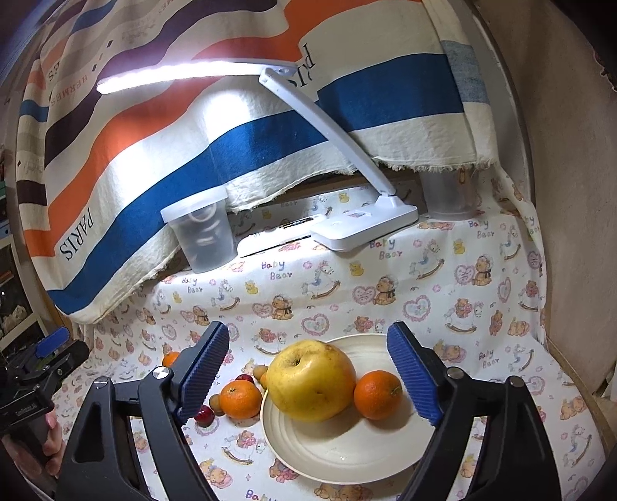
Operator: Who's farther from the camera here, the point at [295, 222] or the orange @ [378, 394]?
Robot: The point at [295, 222].
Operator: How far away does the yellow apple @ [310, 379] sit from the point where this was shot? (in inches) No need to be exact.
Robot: 7 inches.
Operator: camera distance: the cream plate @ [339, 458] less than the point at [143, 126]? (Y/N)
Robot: Y.
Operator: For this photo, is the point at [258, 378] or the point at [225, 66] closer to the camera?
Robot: The point at [225, 66].
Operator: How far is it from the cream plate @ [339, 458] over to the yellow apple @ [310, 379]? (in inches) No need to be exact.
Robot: 3 inches.
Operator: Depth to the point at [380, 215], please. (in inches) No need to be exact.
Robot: 11 inches.
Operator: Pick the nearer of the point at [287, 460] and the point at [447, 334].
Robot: The point at [287, 460].
